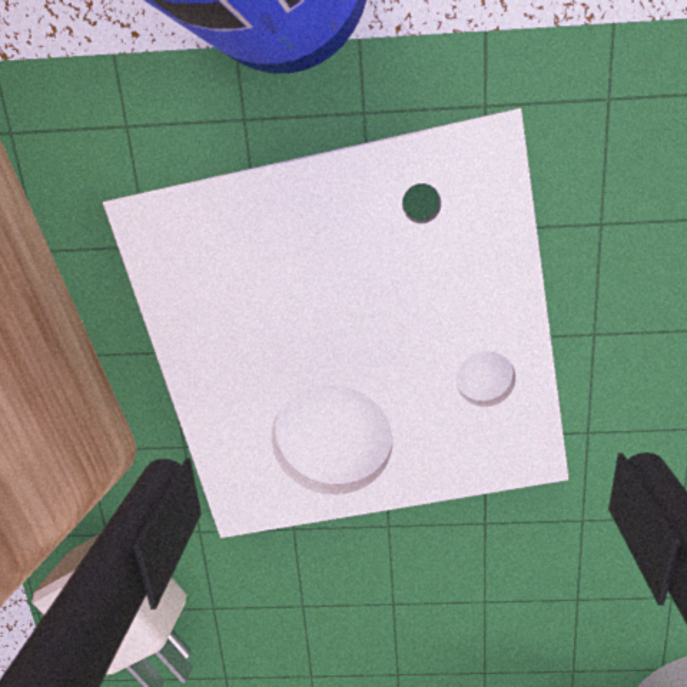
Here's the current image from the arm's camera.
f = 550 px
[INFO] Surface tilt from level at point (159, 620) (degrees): 89
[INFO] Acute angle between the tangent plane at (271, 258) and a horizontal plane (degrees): 0
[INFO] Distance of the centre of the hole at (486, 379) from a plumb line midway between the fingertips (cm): 2.5
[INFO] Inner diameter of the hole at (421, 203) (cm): 1.1
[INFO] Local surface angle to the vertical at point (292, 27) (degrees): 0
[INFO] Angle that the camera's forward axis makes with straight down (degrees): 18
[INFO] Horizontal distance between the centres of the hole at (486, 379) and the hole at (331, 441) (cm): 5.1
